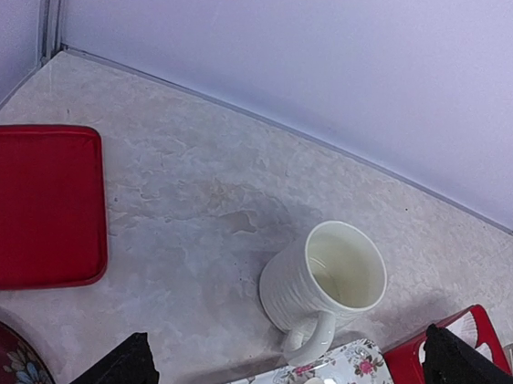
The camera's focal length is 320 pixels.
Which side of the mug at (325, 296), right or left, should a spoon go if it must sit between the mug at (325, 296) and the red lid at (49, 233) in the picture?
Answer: Left
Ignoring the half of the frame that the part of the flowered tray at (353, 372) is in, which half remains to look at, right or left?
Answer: Left
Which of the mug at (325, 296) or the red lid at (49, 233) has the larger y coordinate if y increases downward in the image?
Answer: The mug
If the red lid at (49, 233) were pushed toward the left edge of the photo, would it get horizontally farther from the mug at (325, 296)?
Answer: Yes
